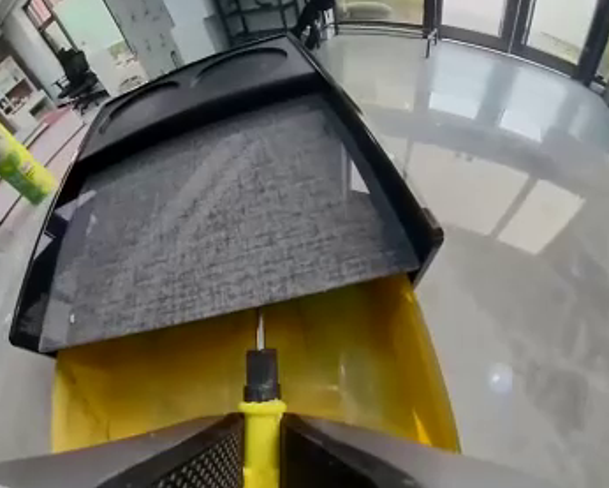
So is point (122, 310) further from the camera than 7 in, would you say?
No
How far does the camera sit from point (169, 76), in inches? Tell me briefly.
Looks like 8.6 in.
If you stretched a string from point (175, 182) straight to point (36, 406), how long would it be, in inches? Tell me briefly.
roughly 8.6 in
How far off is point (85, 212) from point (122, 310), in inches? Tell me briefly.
About 3.7 in, straight-line.
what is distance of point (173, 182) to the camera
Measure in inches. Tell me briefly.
5.8 in from the camera.
